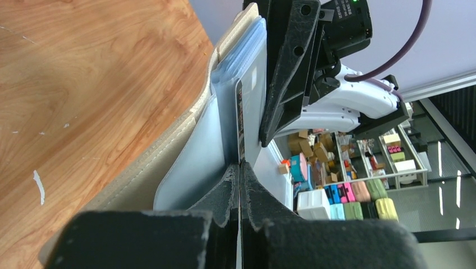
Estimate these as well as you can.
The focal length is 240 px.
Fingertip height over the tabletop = 21.2 cm.
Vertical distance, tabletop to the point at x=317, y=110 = 22.9 cm.
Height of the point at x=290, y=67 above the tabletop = 24.8 cm.
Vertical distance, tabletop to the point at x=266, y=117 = 22.6 cm.
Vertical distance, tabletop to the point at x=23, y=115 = 0.0 cm.
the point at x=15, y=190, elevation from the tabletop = 0.0 cm.
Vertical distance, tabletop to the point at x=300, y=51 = 25.8 cm.
